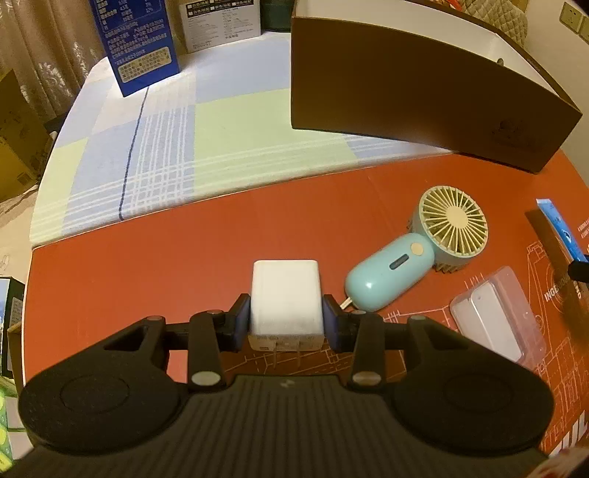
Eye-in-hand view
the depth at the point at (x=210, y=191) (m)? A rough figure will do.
The point at (x=210, y=191) sits about 0.22 m away.
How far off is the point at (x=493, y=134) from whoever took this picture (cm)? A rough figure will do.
Maybe 22 cm.
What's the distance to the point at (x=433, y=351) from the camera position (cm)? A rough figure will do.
Approximately 7 cm.
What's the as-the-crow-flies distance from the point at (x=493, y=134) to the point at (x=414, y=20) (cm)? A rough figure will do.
~25 cm
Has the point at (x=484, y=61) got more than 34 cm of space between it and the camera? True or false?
false
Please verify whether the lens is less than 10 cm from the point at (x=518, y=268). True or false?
false
